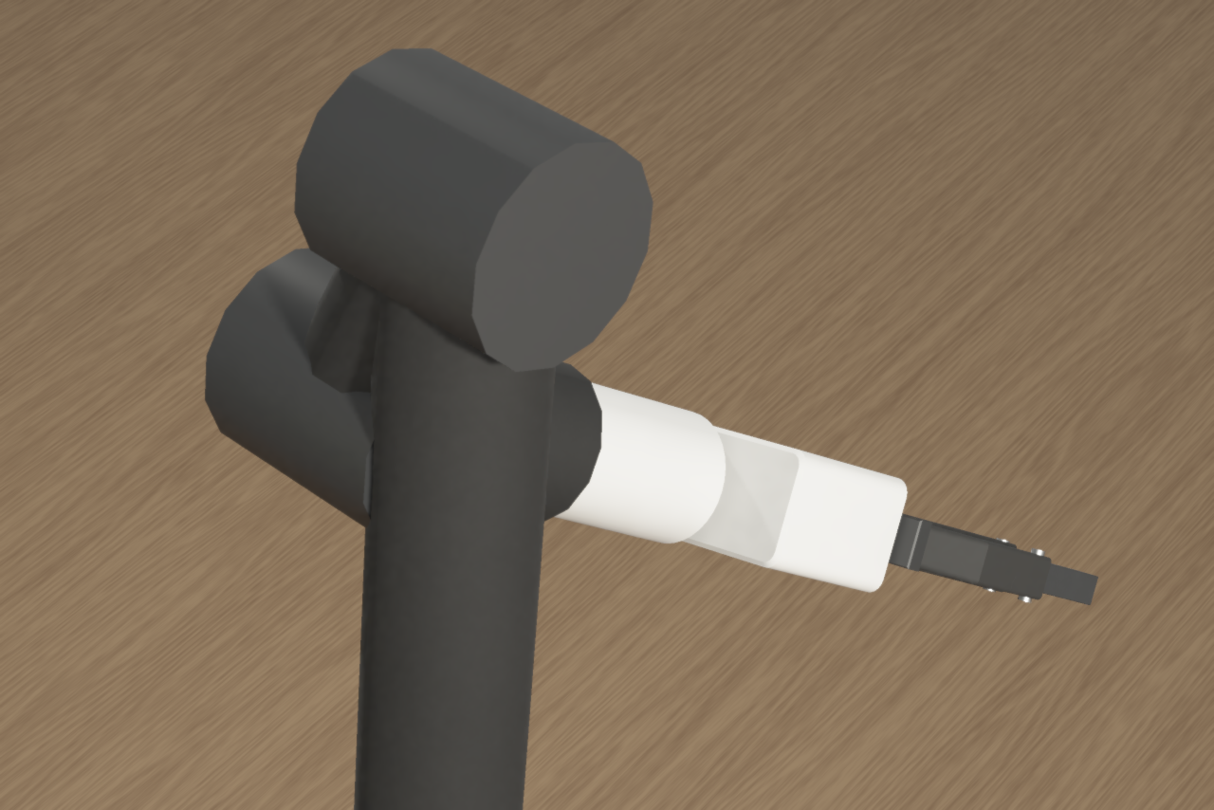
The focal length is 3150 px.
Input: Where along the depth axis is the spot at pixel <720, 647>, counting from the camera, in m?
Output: It's about 2.54m away.
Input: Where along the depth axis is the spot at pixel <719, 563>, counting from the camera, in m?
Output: It's about 2.62m away.
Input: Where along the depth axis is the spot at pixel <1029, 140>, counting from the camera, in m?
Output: It's about 3.09m away.
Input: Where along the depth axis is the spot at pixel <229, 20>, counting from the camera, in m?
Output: It's about 3.36m away.
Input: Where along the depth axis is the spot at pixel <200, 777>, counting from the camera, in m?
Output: It's about 2.46m away.
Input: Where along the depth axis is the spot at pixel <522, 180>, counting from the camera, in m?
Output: It's about 0.77m away.
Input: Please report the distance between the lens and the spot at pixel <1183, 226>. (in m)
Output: About 2.96m from the camera.
